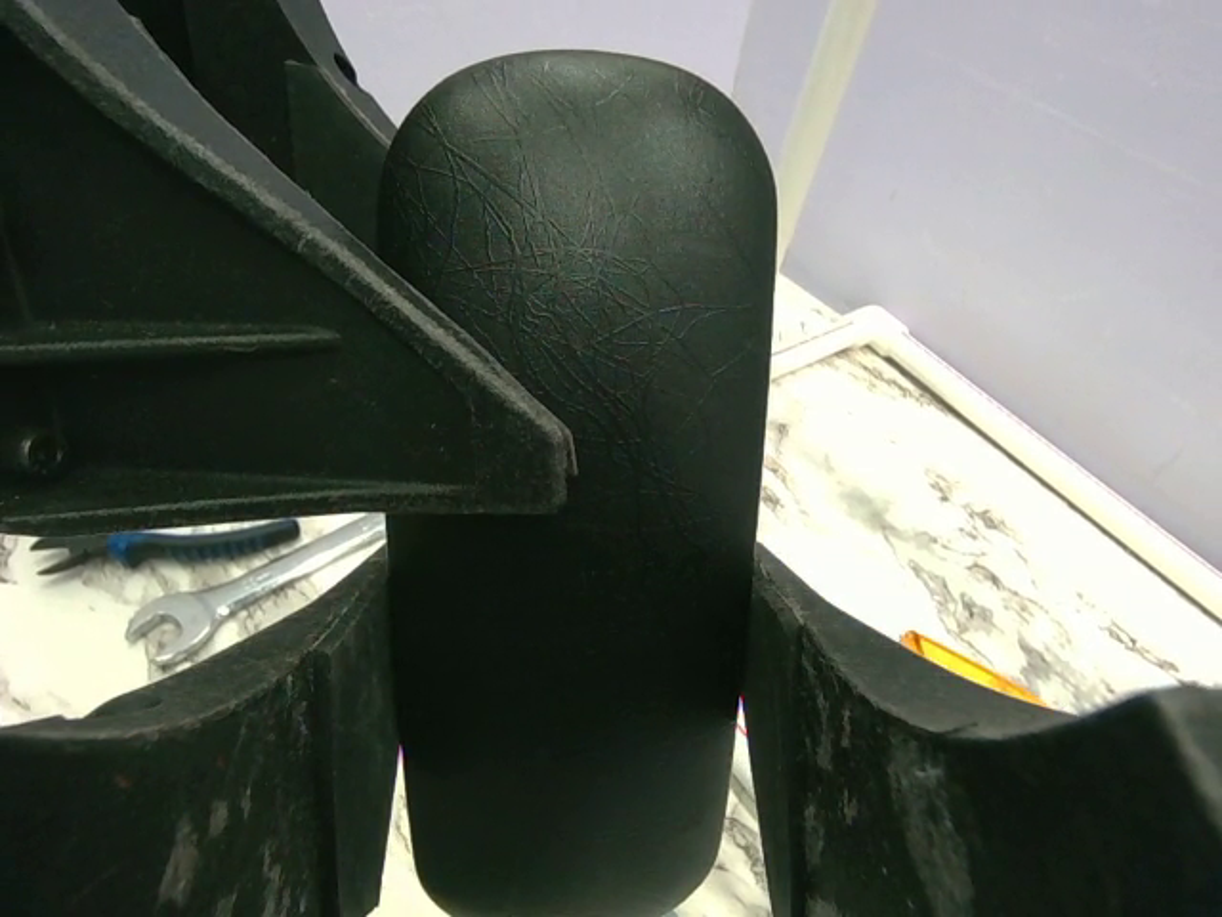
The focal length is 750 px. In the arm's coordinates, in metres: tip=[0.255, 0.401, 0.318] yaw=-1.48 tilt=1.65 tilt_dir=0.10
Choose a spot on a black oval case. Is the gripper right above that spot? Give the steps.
Black oval case: at (573, 287)
Going straight down, the gripper lands at: (587, 562)
Offset right in the picture ~ -0.008 m
Offset up in the picture ~ 0.000 m
Picture right, in the arm's axes = (cos(yaw), sin(yaw)) = (cos(-1.48), sin(-1.48)) = (0.091, -0.996)
Picture up, in the arm's axes = (-sin(yaw), cos(yaw)) = (0.996, 0.091)
Move = offset right * picture right + offset up * picture up = -0.008 * (0.091, -0.996) + 0.000 * (0.996, 0.091) = (-0.001, 0.008) m
Goal = tip + move = (0.255, 0.401) + (-0.001, 0.008) = (0.254, 0.409) m
Distance to move = sqrt((-0.001)**2 + 0.008**2) = 0.008 m
Lined up (within 0.02 m)? 0.008 < 0.02, so yes
